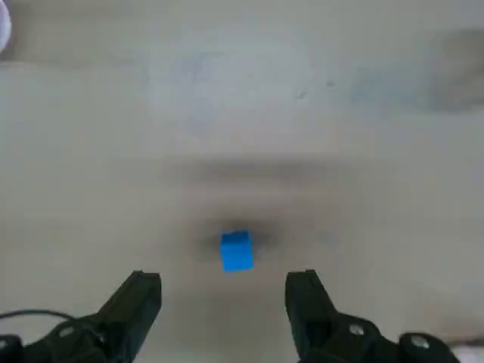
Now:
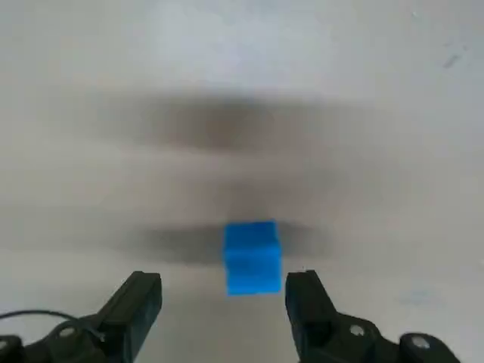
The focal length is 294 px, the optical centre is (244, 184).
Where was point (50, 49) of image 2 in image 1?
[97, 113]
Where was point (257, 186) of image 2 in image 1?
[209, 175]
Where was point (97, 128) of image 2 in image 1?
[120, 151]
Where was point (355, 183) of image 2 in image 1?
[264, 168]
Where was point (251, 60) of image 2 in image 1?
[196, 108]
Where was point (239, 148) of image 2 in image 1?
[196, 154]
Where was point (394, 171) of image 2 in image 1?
[285, 159]
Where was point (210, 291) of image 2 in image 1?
[190, 245]
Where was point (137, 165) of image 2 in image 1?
[142, 169]
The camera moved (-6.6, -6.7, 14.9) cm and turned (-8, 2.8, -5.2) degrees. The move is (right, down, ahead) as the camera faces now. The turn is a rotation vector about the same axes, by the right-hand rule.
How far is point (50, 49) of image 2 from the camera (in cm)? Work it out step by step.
Match in image 1: (97, 113)
Lens distortion: small
Corrected for the turn = (97, 113) rotated by (8, -2.8, 5.2) degrees = (80, 50)
Disparity in x = 80 − 50 = 30 px
Pixels from centre = 80 − 244 = -164 px
Depth = (focal length × move right − pixels from centre × move ahead) ÷ disparity = (294 × (-6.6) − (-164) × 14.9) ÷ 30 = (-1940.4 − (-2443.6)) ÷ 30 = 503.2 ÷ 30 = 16.8 cm
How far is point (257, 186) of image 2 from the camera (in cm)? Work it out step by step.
Match in image 1: (209, 175)
Lens distortion: small
Corrected for the turn = (209, 175) rotated by (8, -2.8, 5.2) degrees = (197, 129)
Disparity in x = 197 − 257 = -60 px
Pixels from centre = 197 − 244 = -47 px
Depth = (focal length × move right − pixels from centre × move ahead) ÷ disparity = (294 × (-6.6) − (-47) × 14.9) ÷ (-60) = (-1940.4 − (-700.3)) ÷ (-60) = -1240.1 ÷ (-60) = 20.7 cm
